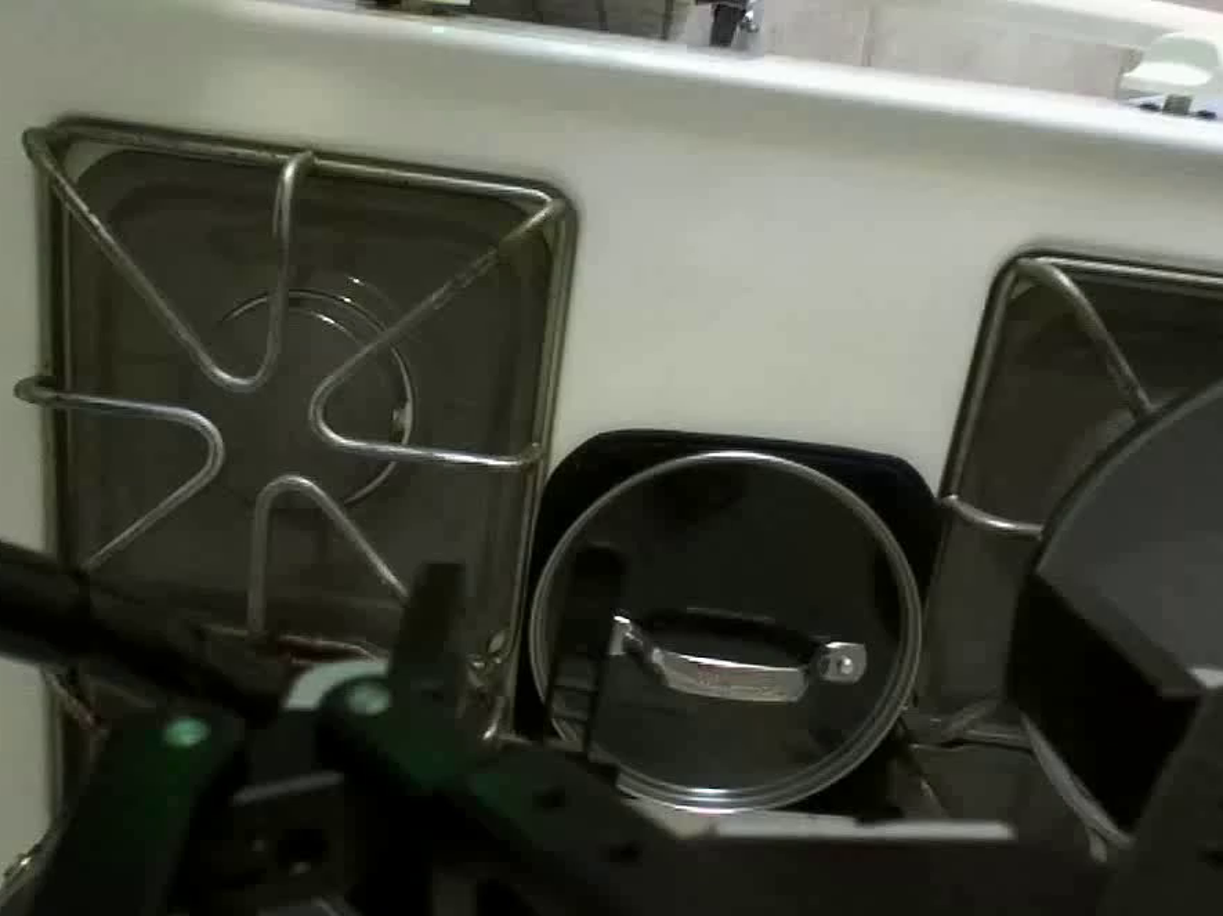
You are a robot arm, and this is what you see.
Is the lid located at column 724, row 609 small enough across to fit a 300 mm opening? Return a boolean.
true
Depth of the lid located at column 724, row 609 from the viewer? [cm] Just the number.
44.2
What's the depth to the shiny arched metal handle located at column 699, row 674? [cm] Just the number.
40.5
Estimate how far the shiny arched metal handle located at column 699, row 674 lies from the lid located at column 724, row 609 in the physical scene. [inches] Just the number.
1.8
